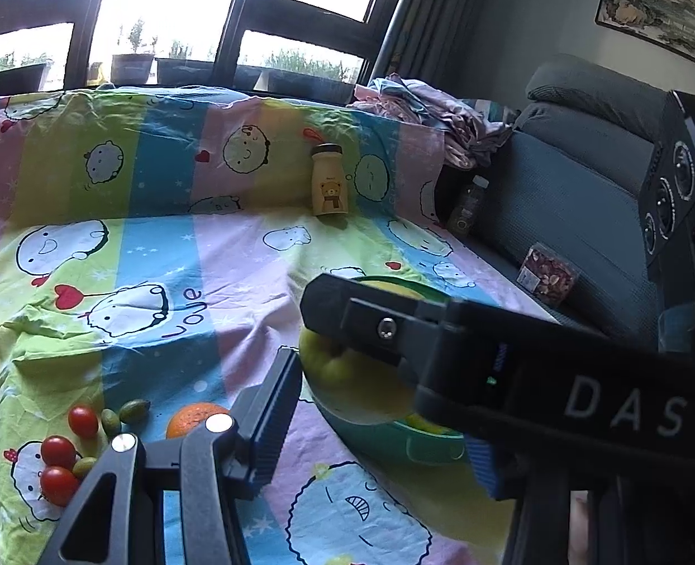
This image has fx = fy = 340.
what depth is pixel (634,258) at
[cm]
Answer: 55.9
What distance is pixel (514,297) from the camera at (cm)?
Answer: 61.6
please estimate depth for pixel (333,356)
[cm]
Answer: 10.5
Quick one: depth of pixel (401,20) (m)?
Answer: 1.021
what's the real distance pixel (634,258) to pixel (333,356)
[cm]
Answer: 78.4
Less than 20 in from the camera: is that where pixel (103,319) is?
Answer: Yes.
